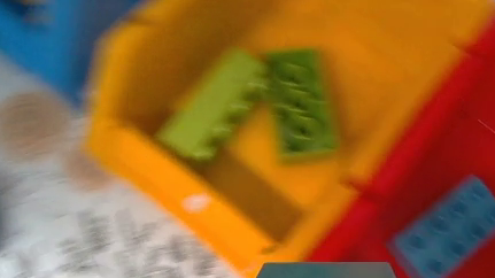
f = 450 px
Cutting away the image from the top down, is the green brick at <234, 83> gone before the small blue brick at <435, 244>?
yes
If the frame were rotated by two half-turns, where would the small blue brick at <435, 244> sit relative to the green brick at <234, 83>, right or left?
right
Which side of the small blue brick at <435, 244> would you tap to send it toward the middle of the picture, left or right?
right
